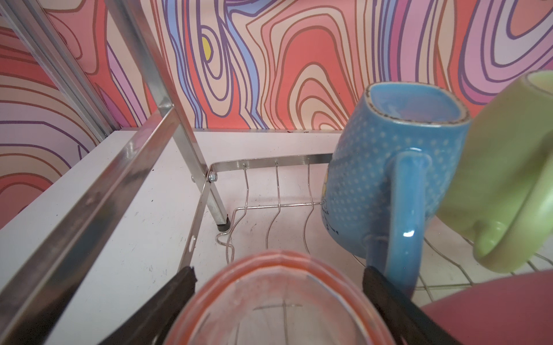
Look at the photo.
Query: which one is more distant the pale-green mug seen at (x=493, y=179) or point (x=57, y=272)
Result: the pale-green mug seen at (x=493, y=179)
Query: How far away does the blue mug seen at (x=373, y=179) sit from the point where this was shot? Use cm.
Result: approx. 11.5cm
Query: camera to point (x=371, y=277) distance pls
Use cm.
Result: approx. 8.7cm
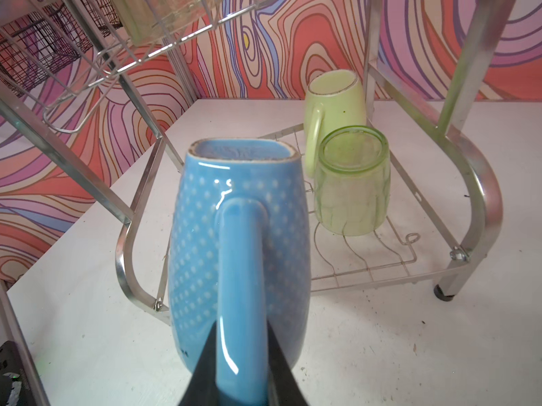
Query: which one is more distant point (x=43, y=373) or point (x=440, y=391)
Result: point (x=43, y=373)
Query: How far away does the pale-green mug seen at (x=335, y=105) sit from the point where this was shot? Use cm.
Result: approx. 27.9cm
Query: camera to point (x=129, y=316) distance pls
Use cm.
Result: approx. 32.8cm
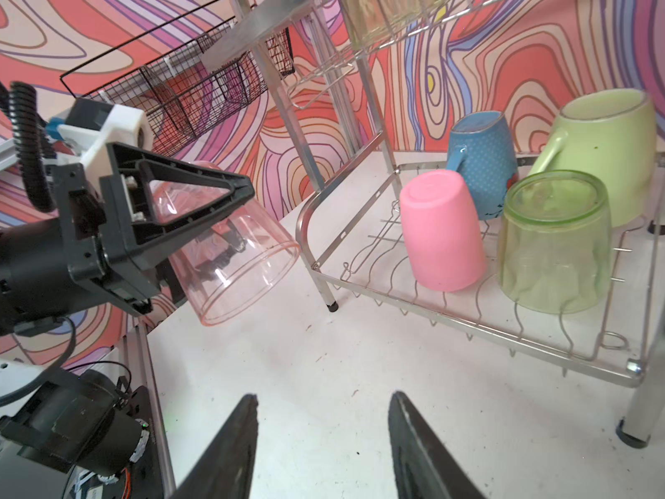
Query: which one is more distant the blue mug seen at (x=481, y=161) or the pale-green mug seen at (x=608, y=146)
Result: the blue mug
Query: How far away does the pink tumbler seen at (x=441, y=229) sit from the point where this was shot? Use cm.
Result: approx. 26.4cm
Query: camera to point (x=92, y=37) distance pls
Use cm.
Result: approx. 45.7cm
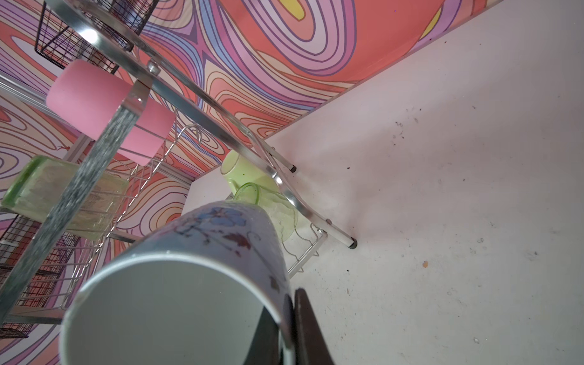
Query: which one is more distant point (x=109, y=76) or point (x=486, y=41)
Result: point (x=486, y=41)
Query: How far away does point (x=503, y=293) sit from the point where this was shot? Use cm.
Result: approx. 22.7cm
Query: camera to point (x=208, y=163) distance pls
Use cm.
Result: approx. 85.4cm
